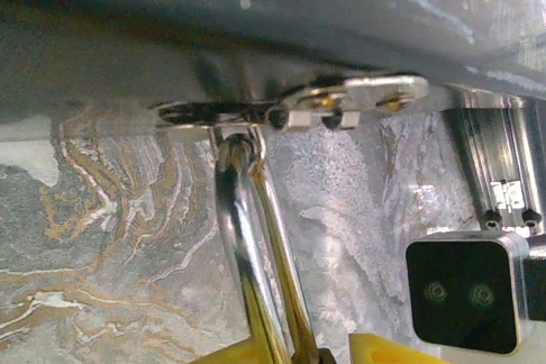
Query: Where's the thin silver shackle near (244, 244) relative to you, gripper frame, all three ways? Answer in centimeters.
Result: 1.2 centimetres left, 3.6 centimetres up, 1.3 centimetres back
